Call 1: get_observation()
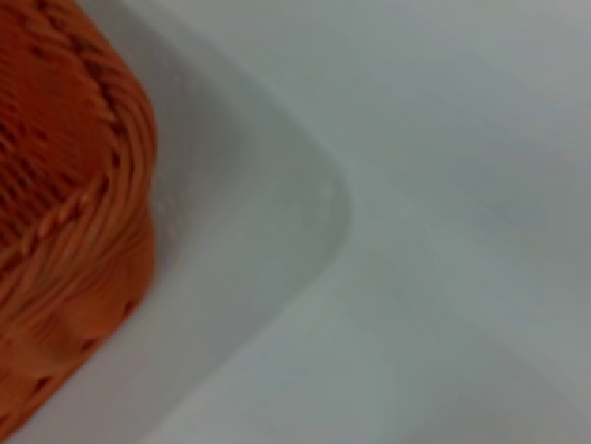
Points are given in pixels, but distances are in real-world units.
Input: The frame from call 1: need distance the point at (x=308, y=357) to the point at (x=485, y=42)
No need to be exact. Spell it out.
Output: Sixteen centimetres.
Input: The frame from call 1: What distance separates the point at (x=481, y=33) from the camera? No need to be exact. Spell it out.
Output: Thirty-five centimetres.
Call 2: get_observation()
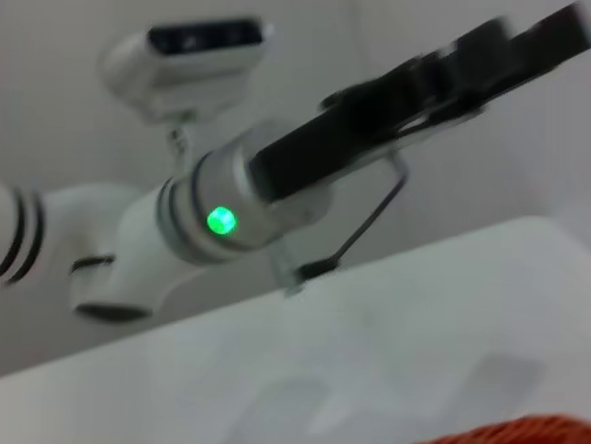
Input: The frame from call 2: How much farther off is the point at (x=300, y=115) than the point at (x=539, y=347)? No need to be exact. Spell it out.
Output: Forty-four centimetres.
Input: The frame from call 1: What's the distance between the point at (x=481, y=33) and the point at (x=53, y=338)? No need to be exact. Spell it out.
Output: Twenty-two centimetres.
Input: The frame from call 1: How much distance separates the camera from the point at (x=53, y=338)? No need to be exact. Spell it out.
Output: Twenty-six centimetres.
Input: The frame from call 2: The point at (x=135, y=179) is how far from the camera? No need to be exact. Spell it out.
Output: One hundred twenty-six centimetres.
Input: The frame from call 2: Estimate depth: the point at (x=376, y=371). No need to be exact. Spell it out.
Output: Eighty-seven centimetres.
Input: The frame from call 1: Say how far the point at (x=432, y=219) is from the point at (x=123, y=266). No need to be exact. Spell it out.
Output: Twelve centimetres.
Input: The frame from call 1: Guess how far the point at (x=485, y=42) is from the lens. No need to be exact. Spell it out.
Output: Thirty-five centimetres.
